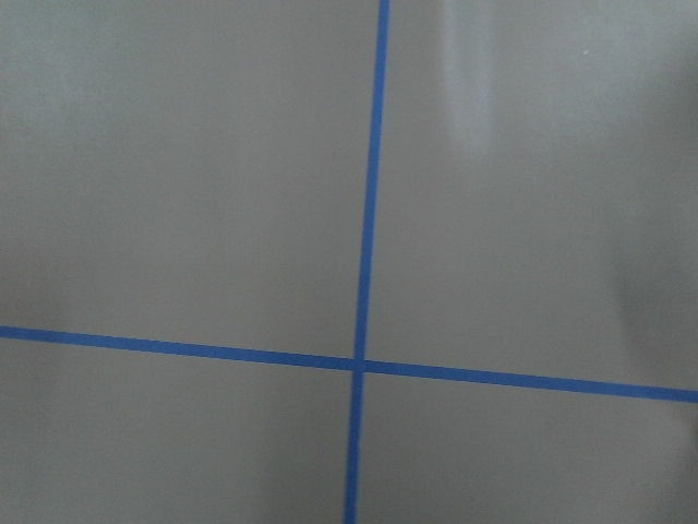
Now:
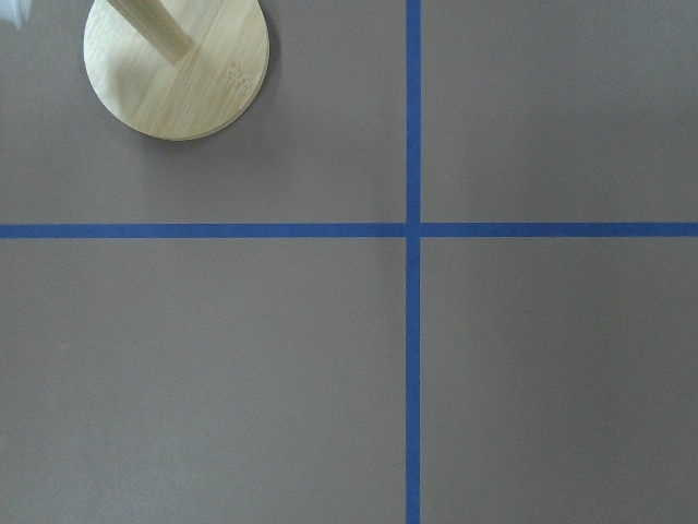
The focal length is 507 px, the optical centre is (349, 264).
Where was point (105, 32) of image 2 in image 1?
out of view
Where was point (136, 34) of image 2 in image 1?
out of view
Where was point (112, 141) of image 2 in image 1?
out of view
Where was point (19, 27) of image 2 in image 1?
out of view
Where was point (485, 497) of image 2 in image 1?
out of view
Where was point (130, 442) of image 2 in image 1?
out of view
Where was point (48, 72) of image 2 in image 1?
out of view
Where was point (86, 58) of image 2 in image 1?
out of view
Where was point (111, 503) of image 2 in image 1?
out of view
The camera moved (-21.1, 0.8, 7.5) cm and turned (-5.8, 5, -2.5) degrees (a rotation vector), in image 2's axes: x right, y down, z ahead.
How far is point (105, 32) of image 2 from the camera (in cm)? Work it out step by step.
Same point in image 1: out of view, so can't triangulate
Depth ≈ 34.3 cm
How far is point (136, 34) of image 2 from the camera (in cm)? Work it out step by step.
Same point in image 1: out of view, so can't triangulate
Depth ≈ 34.2 cm
